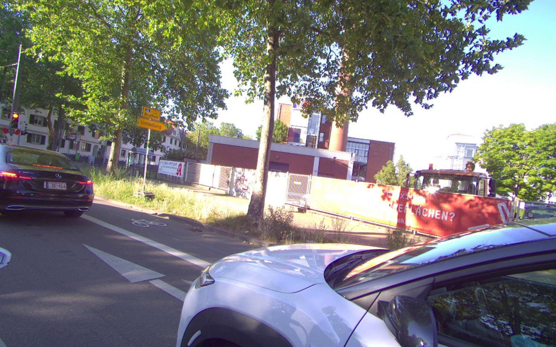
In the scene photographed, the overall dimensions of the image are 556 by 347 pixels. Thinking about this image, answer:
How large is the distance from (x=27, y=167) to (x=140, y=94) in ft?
59.5

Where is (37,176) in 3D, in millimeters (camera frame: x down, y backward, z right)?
(-78, -5329, -4510)

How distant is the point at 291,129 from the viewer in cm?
5441

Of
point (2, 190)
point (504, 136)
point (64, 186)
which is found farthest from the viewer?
point (504, 136)

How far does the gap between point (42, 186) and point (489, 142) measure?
32929 mm

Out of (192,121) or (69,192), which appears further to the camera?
(192,121)

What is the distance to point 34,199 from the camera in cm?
535

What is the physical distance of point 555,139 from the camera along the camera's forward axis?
74.4 feet

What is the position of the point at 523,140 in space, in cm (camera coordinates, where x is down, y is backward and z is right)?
(-340, -2488, 2128)

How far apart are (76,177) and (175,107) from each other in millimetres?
15696

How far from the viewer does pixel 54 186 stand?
18.3 feet

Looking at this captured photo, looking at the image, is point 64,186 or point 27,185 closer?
point 27,185

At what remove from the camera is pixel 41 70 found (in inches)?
1040

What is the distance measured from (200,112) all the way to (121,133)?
628 centimetres

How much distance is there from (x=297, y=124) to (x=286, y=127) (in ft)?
8.14

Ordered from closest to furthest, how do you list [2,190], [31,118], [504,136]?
[2,190], [504,136], [31,118]

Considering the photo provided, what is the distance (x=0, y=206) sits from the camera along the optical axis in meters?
5.02

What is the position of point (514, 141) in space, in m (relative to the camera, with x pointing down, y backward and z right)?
(-3.20, -24.13, 19.88)

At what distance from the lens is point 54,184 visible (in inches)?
221

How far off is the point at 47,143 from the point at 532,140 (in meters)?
66.0

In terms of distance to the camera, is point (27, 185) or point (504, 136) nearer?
point (27, 185)

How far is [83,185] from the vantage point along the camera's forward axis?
19.9 feet

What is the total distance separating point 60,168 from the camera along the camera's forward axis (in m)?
6.05
